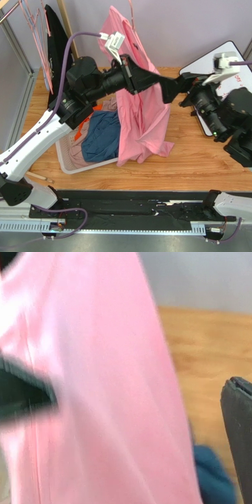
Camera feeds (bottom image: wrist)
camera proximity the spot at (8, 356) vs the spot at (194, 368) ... The spot at (8, 356).
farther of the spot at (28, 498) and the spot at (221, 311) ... The spot at (221, 311).
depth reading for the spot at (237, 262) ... 0.732 metres.
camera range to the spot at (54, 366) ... 0.177 metres.
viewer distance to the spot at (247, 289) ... 0.771 metres.
